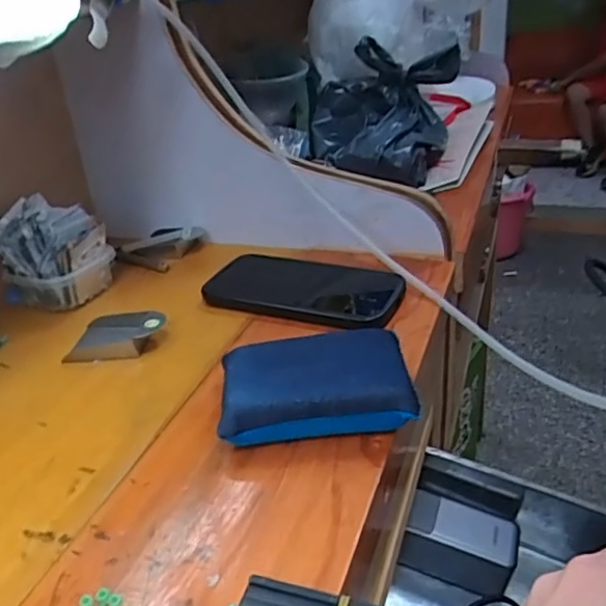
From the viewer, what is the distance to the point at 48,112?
574mm

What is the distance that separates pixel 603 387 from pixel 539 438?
326 millimetres

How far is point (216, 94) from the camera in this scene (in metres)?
0.547

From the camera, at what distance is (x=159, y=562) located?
289mm

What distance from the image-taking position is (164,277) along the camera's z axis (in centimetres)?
56.5

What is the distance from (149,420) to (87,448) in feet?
0.132

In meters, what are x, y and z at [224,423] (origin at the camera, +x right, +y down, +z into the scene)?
(-0.044, 0.068, 0.341)

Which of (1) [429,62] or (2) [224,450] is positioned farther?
(1) [429,62]

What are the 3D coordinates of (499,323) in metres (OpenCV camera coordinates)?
(0.649, 0.067, 1.994)

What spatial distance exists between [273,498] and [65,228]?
1.017 ft

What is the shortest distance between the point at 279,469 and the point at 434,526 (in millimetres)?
264

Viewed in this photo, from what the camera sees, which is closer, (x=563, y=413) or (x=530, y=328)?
(x=563, y=413)

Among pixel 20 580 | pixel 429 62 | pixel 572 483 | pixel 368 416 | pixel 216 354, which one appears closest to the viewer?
pixel 20 580

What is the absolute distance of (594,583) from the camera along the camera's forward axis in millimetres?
180

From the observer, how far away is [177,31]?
0.512 m

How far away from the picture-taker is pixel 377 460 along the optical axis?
0.336 meters

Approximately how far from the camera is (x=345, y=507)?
0.309 meters

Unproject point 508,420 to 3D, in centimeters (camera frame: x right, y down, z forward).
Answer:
(53.8, 30.8, 157.9)

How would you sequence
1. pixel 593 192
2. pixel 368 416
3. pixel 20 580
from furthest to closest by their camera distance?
pixel 593 192
pixel 368 416
pixel 20 580

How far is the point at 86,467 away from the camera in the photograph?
1.158ft

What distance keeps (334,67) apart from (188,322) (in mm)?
493

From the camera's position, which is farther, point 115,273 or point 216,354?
point 115,273

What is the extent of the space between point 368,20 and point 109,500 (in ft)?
2.245
